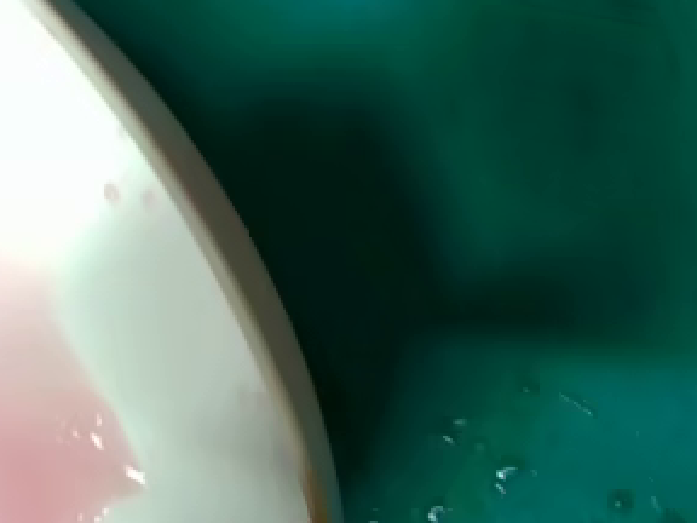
### Which lies at a shorter distance from the camera: the spot at (52, 156) or the spot at (330, 403)?
The nearer one is the spot at (52, 156).

### From this vantage point, how far off is the spot at (598, 507)?
Approximately 0.121 metres.

### Say the depth of the spot at (335, 228).
Around 0.123 metres.

### depth from camera for the spot at (3, 485)
I'd say 0.107 metres.

### Of the spot at (635, 516) and the spot at (197, 221), which is a longer way from the camera?
The spot at (635, 516) is the more distant one.

### Judging from the image, how far is the spot at (52, 156) from the spot at (197, 221)?
Roughly 0.021 metres.

